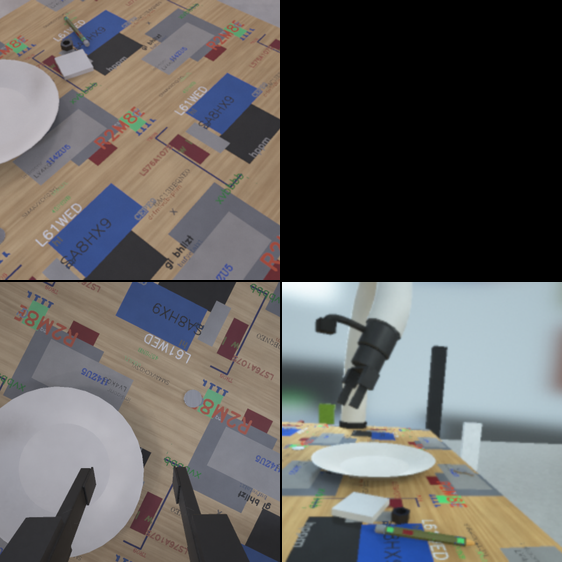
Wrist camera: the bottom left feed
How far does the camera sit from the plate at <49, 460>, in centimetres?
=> Around 23.4 centimetres
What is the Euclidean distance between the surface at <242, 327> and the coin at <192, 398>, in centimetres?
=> Around 12.1 centimetres
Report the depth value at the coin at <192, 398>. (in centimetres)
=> Around 22.8 centimetres
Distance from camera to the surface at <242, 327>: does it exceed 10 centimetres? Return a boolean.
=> True
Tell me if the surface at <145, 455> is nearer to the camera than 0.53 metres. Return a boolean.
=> True
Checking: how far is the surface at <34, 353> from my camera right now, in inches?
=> Around 9.4 inches
